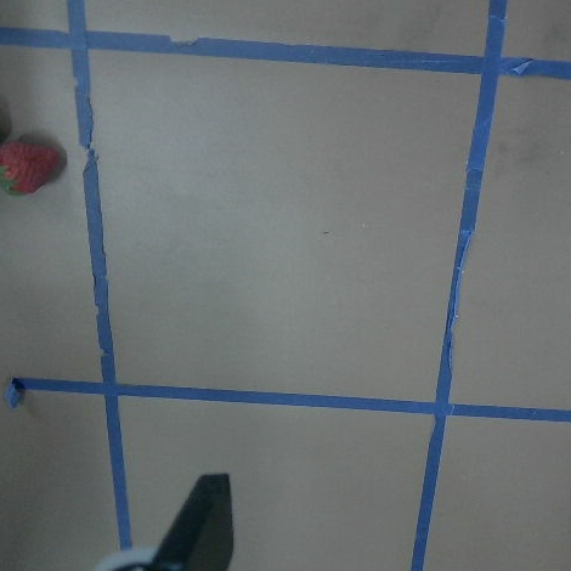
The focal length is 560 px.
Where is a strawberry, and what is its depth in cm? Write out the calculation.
Pixel: (23, 167)
Opposite edges: (26, 143), (26, 193)
Size in pixels = 193 − 143 = 50 px
Actual size ≈ 3.0 cm
Depth = focal length × actual size ÷ size in pixels = 560 × 3.0 ÷ 50 = 33.6 cm
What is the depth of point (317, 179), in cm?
35.9
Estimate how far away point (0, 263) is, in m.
0.380
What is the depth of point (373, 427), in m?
0.424
